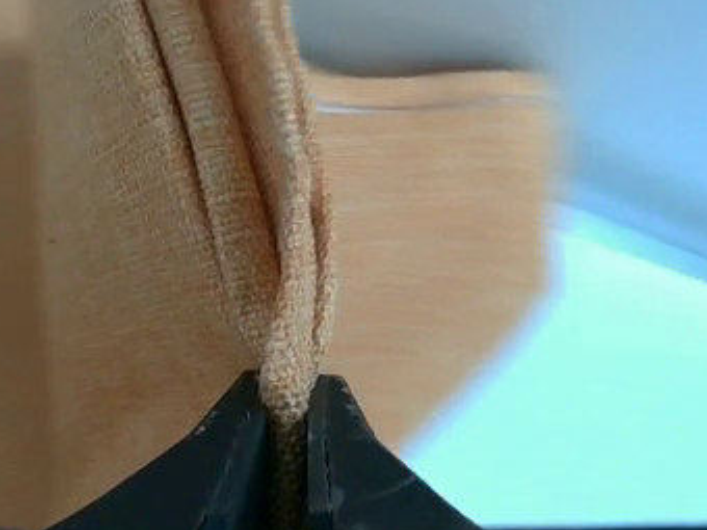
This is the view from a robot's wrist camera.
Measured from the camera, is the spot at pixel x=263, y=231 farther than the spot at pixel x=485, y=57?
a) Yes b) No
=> b) No
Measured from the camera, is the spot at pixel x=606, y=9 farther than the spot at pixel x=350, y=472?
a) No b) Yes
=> b) Yes
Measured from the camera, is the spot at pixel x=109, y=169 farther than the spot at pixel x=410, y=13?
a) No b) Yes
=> a) No
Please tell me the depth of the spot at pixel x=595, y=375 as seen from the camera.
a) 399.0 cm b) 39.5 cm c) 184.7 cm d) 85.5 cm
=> b) 39.5 cm
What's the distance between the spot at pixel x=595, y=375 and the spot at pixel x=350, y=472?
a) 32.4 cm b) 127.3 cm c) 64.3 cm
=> a) 32.4 cm
